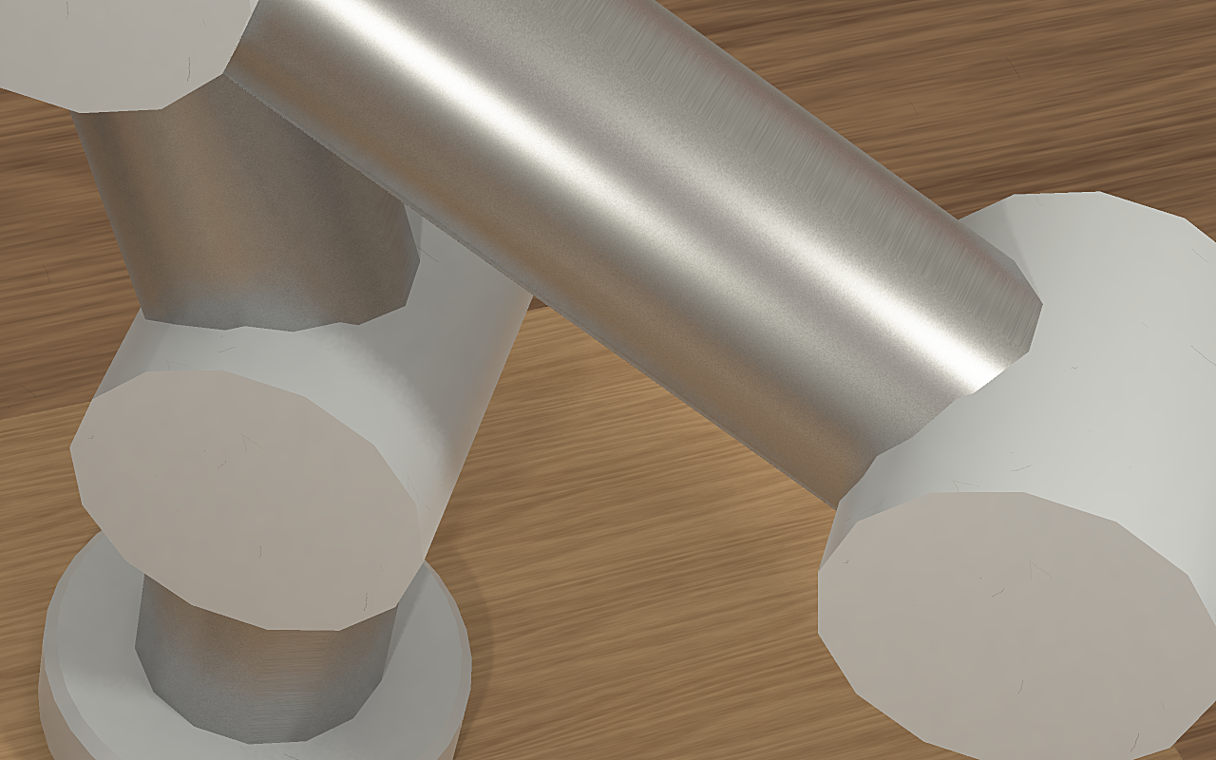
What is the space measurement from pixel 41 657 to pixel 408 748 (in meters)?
0.12

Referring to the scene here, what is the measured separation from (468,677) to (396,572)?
0.15 meters

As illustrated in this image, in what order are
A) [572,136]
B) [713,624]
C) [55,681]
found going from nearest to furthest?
[572,136] < [55,681] < [713,624]

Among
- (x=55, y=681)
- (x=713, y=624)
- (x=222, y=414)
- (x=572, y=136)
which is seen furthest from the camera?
(x=713, y=624)

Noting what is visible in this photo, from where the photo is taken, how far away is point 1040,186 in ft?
8.36

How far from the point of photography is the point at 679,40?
0.91m

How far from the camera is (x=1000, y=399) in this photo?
2.935ft

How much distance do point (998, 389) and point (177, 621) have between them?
31.2cm

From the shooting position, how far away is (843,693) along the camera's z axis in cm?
121.7

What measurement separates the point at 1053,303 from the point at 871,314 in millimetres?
54

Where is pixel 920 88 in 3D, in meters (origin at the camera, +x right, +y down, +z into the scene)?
(0.233, -0.217, 2.597)

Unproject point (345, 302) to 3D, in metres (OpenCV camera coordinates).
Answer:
(-0.074, -0.022, 0.983)

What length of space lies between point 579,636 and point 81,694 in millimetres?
187

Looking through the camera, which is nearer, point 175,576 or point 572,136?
point 572,136

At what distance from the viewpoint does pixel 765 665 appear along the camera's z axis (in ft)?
4.00

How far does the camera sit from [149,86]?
89.8 centimetres

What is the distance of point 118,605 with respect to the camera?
44.94 inches

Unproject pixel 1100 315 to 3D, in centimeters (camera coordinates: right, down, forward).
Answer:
(12.9, -1.7, 91.4)

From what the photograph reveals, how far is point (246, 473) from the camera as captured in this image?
3.262 ft

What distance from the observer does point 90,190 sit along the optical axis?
2372 mm

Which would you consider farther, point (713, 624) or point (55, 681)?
point (713, 624)

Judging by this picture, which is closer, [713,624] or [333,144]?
[333,144]

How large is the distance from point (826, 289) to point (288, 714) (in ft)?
0.96
